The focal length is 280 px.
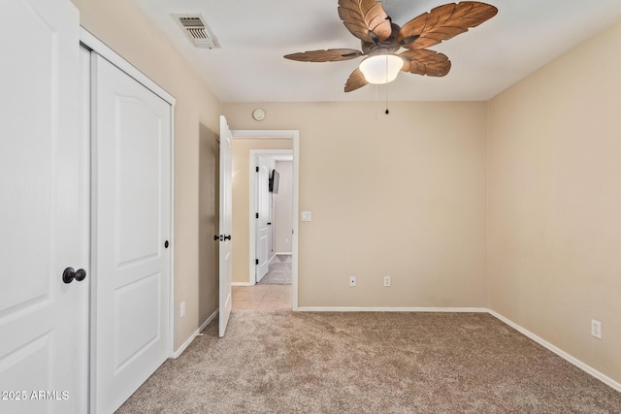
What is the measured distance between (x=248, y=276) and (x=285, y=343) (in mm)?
2021

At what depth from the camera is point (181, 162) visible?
234 centimetres

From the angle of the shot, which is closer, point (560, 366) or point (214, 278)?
point (560, 366)

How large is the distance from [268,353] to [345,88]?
2.30 metres

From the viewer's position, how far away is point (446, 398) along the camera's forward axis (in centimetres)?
177

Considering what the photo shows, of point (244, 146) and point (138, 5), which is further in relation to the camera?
point (244, 146)

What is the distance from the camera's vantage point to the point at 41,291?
1051 millimetres

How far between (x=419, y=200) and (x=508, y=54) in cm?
160

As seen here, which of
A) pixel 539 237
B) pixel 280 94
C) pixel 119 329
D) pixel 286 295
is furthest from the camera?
pixel 286 295

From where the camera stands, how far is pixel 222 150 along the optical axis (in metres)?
2.63

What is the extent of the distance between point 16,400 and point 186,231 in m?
1.53

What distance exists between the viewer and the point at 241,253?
14.3ft

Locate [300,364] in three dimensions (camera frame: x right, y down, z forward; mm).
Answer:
(-79, 1224, 2152)

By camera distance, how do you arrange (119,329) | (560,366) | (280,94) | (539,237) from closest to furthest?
1. (119,329)
2. (560,366)
3. (539,237)
4. (280,94)

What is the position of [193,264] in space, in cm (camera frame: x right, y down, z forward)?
(-109, 53, 257)

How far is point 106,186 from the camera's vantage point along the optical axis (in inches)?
59.5

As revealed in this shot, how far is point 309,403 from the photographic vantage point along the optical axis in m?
1.72

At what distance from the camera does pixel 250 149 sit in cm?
431

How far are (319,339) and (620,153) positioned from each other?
2.65 meters

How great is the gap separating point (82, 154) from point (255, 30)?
136cm

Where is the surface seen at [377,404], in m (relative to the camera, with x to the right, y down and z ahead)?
(0.42, 1.22, 1.71)

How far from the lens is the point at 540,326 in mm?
2506

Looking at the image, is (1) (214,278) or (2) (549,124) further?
(1) (214,278)
